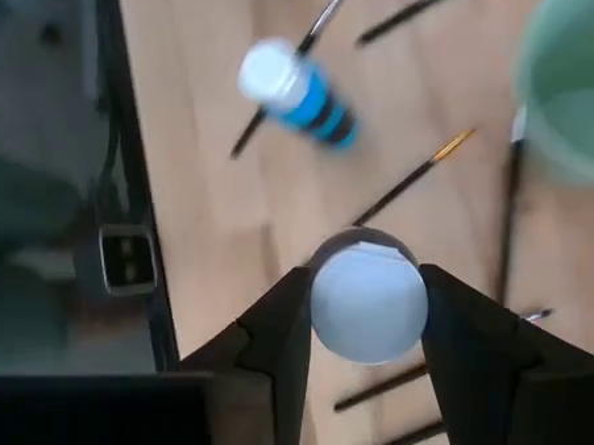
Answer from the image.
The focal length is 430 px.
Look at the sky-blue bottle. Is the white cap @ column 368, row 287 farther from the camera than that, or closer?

closer

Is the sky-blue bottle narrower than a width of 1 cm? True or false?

false

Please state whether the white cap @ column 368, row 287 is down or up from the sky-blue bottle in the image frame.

down

